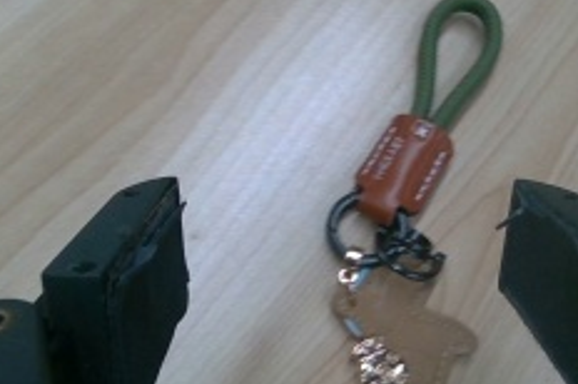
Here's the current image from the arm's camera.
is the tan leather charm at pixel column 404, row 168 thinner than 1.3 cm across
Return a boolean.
False
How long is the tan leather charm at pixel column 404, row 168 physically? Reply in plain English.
Around 4.0 cm long.
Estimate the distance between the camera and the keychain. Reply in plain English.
Around 17.9 cm.
